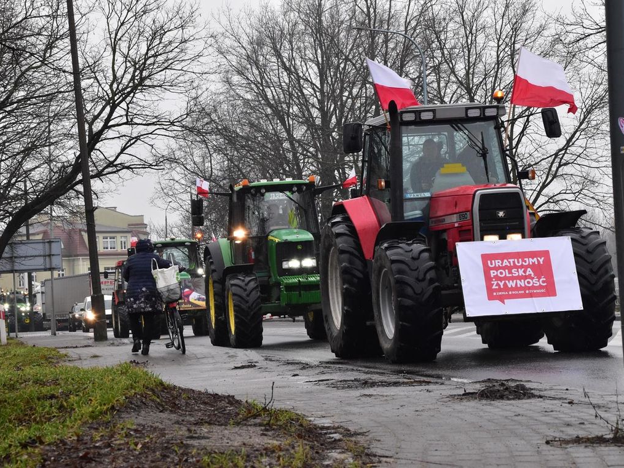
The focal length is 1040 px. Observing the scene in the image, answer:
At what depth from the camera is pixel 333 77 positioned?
44369mm

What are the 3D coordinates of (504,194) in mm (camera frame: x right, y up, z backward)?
(2165, 450, -11640)

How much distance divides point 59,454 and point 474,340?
42.3 ft

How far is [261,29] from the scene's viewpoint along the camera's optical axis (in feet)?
153

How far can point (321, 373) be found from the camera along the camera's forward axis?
11437 mm

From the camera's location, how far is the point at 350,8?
43.9 metres

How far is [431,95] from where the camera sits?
43.0 m

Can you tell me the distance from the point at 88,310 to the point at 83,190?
24725 mm

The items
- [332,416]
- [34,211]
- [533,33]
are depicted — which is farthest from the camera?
[533,33]

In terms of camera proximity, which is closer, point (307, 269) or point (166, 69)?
point (307, 269)

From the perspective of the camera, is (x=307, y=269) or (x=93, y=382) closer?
(x=93, y=382)

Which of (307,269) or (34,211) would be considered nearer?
(307,269)

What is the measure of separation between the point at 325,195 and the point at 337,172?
1.12 metres

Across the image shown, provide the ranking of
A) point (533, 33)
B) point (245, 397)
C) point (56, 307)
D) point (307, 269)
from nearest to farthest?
point (245, 397)
point (307, 269)
point (533, 33)
point (56, 307)

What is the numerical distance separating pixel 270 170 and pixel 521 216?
3384 centimetres

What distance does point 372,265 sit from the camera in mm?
12370

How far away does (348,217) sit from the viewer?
46.2ft

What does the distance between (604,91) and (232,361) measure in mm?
31629

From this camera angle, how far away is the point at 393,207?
12556mm

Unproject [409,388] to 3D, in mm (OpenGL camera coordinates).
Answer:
(843, -1338, -8978)

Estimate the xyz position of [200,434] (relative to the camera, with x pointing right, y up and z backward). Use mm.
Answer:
(-602, -1085, -5610)

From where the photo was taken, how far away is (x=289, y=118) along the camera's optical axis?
152ft

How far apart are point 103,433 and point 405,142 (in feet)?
26.5
